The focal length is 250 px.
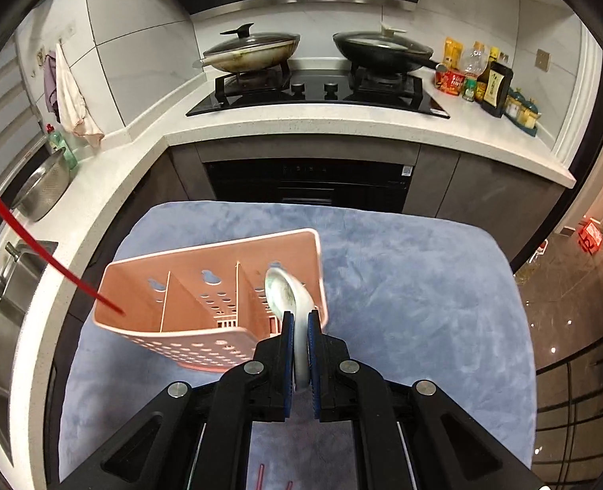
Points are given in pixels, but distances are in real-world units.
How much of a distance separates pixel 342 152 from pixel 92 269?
2.095 feet

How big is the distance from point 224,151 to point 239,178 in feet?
0.349

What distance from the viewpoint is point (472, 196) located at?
0.616 metres

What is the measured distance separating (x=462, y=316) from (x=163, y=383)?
388 millimetres

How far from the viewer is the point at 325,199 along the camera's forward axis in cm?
73.1

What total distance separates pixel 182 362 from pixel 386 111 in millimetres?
667

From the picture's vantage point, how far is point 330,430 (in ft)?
0.639

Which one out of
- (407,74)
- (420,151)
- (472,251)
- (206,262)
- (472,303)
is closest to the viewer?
(206,262)

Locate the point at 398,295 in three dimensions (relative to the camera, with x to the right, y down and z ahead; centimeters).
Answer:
(12.1, 6.2, 28.5)

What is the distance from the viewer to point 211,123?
0.551 m

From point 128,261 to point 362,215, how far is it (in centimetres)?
32.9

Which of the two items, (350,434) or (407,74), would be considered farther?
(407,74)

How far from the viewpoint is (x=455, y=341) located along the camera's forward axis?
0.777ft

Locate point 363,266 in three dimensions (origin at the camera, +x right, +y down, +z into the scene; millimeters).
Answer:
(81, 28, 317)

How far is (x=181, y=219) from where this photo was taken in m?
0.419

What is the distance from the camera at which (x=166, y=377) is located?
24.0cm

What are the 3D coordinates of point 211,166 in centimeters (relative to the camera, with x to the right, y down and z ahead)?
(-26.6, -23.4, 67.0)

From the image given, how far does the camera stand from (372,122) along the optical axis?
1.637 feet

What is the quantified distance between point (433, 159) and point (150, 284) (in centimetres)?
65.9

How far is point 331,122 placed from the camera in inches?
20.23

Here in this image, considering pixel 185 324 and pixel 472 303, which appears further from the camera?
pixel 472 303

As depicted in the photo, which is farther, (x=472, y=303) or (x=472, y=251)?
(x=472, y=251)

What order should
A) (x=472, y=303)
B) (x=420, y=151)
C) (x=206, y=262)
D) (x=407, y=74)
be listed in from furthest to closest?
(x=407, y=74) → (x=420, y=151) → (x=472, y=303) → (x=206, y=262)
